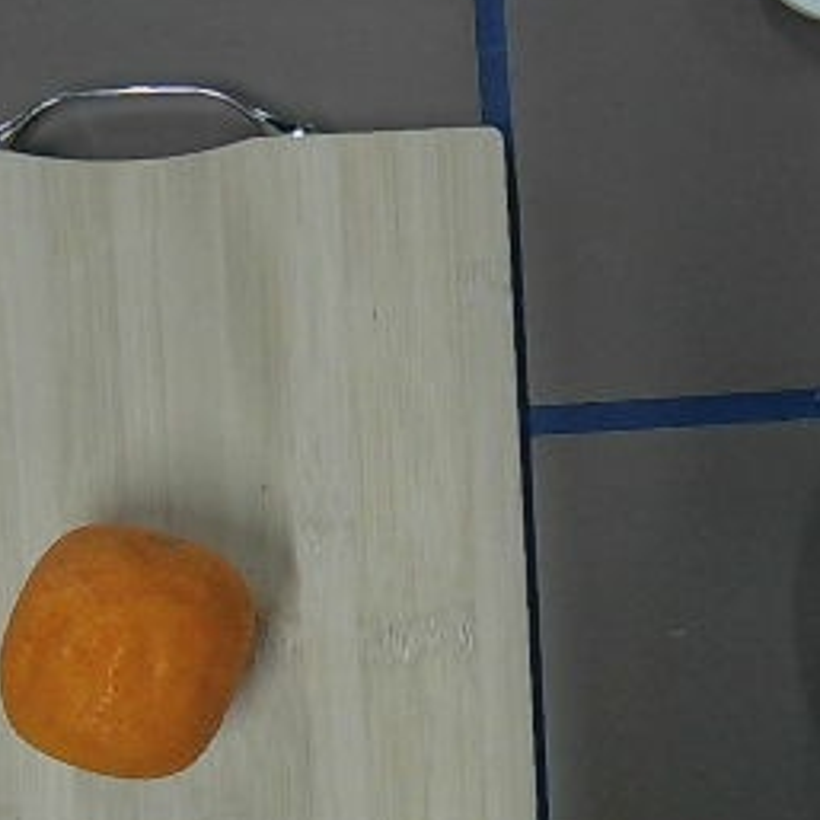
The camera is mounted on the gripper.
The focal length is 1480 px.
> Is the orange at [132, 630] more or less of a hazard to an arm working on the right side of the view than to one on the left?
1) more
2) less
2
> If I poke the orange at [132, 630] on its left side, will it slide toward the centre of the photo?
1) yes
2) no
1
